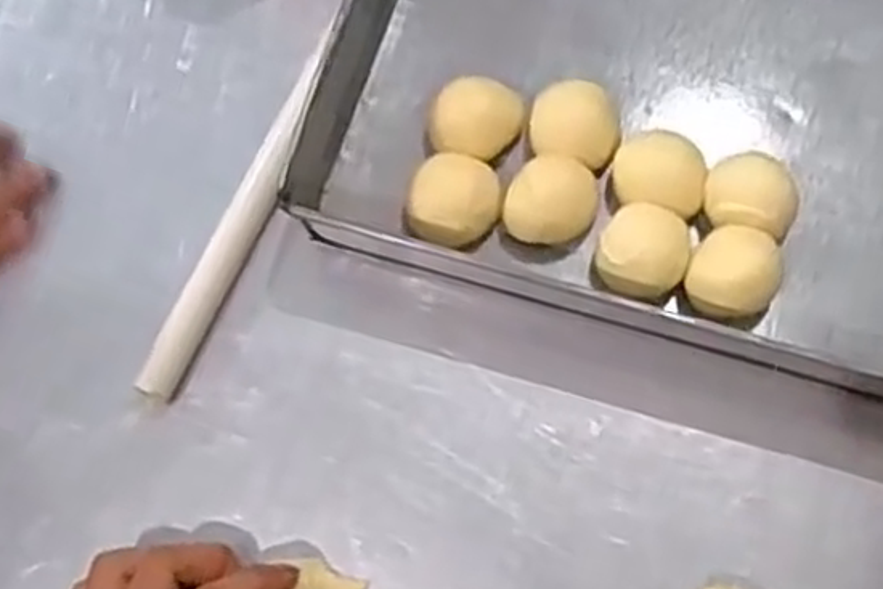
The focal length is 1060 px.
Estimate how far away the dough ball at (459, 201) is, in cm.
55.6
